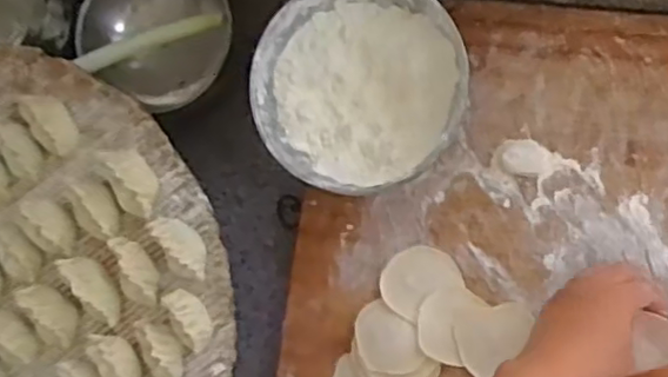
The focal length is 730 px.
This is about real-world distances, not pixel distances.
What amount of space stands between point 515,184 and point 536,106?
69 millimetres

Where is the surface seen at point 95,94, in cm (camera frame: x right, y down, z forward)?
(-17.3, -6.8, 62.9)

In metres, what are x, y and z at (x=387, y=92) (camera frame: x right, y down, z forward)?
(0.047, -0.078, 0.620)

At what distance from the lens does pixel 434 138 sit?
23.38 inches

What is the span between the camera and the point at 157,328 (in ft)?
1.889

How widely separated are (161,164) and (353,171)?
0.466 ft

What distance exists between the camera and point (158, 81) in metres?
0.716

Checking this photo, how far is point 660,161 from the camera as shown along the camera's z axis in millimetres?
564

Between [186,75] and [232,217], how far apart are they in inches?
5.20

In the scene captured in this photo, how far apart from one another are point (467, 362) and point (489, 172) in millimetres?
161

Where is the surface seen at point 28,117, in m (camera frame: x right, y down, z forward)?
(-0.215, -0.048, 0.615)

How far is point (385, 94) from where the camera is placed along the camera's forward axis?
621 millimetres

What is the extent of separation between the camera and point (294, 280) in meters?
0.660

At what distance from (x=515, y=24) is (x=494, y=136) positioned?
0.097 metres

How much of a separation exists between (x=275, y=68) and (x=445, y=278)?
21.6 centimetres

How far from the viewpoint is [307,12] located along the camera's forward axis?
623 mm

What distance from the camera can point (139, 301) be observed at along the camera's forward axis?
0.584 meters

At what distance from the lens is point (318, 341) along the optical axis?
0.643 meters
